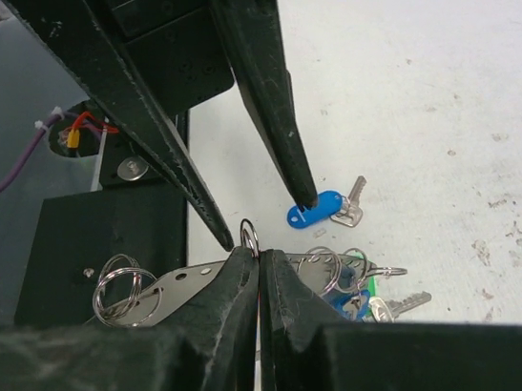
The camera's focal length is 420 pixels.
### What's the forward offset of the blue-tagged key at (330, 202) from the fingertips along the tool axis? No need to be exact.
about 6 inches

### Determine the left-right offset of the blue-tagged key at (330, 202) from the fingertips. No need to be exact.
right by 2 inches

